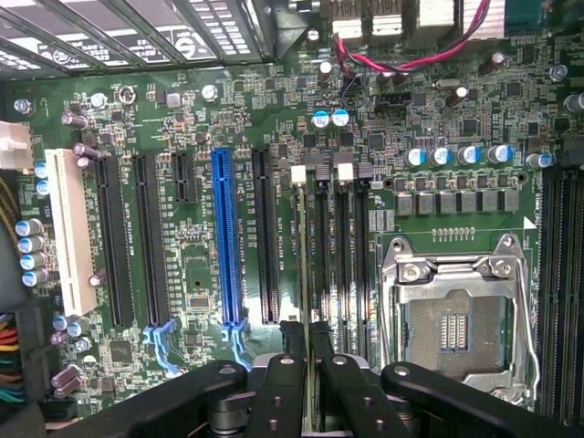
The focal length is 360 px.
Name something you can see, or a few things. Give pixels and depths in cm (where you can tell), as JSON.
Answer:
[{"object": "ram", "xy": [302, 274]}, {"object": "motherboard", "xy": [192, 274], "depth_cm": 19.5}, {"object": "CPU socket", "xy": [456, 324], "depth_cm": 18.8}]

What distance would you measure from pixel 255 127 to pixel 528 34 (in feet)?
0.460

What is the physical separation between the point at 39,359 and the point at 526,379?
25.8 cm

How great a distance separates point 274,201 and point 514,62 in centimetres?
13.6

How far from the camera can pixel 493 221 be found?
0.600 ft

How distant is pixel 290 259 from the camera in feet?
0.625

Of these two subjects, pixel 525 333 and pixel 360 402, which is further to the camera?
pixel 525 333

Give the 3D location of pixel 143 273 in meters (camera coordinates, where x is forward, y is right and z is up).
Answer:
(0.195, -0.080, -0.027)

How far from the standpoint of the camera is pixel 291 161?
18.5cm

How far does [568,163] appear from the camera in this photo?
0.533 feet

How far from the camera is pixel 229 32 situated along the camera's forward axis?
0.143 metres

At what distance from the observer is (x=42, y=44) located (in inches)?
5.83

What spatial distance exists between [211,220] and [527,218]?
6.44 inches

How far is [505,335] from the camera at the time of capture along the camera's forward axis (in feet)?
0.614

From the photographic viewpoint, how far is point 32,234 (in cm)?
19.3

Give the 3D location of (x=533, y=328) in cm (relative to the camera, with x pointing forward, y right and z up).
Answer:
(18.7, 12.8, -5.5)

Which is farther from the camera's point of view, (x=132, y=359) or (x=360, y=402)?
(x=132, y=359)

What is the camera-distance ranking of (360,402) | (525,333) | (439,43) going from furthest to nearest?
(525,333) > (439,43) > (360,402)
